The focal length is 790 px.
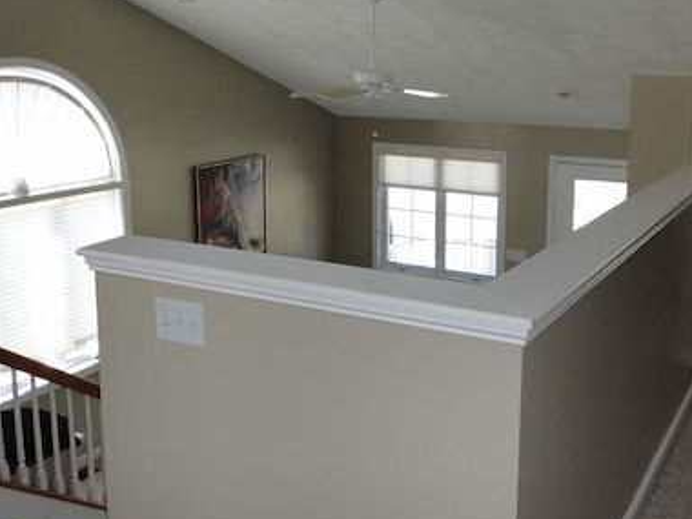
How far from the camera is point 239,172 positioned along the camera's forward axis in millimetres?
8292

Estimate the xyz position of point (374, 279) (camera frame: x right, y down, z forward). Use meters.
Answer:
(0.06, 0.04, 1.69)

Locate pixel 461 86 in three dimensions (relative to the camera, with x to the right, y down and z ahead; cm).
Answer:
(115, -173, 771)

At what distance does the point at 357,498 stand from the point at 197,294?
0.59 m

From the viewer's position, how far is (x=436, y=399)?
1.58 metres

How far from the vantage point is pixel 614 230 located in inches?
81.9

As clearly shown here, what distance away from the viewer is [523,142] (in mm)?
8810

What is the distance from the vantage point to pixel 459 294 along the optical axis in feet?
5.08

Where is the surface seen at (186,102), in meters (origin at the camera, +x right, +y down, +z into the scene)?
(-1.51, -1.49, 7.52)

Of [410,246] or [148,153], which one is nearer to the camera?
[148,153]

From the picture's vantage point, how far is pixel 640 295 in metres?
2.26

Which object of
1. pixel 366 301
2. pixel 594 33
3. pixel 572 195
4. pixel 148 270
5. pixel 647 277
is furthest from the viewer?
pixel 572 195

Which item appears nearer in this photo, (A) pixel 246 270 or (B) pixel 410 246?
(A) pixel 246 270

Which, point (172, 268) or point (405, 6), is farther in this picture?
point (405, 6)

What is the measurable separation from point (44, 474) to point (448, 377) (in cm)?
296

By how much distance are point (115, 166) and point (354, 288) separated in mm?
5723

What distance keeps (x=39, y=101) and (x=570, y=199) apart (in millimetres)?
5487

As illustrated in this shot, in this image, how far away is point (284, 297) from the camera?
5.70ft

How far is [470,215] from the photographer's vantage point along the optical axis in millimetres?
9449

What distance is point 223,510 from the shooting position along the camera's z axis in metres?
2.01

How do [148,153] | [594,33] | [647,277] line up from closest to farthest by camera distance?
[647,277], [594,33], [148,153]

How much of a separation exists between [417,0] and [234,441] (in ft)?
14.9

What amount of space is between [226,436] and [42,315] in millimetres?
5126
